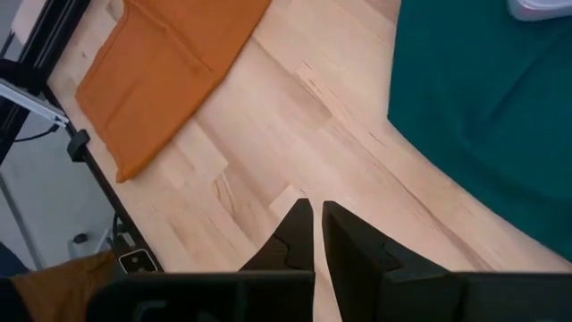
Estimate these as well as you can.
1. Depth to pixel (90, 130), please. Answer in mm. Return JSON.
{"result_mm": 509}
2. Determine whether pixel (569, 263) or pixel (68, 104) is closer to the camera. Return JSON.
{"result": "pixel (569, 263)"}
3. Range to pixel (164, 187)? Answer in mm. Return JSON.
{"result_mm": 436}
4. I want to know how far pixel (354, 95) is from the camera. Answer in mm. Return JSON.
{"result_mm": 322}
